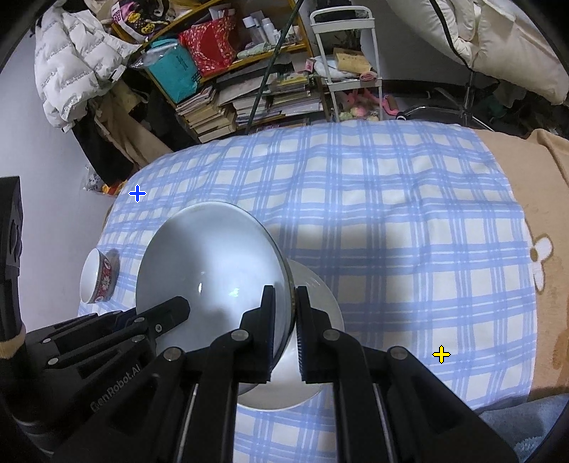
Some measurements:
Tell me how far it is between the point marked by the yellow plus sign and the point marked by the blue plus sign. around 619 mm
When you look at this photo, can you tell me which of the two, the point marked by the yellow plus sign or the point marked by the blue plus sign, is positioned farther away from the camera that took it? the point marked by the blue plus sign
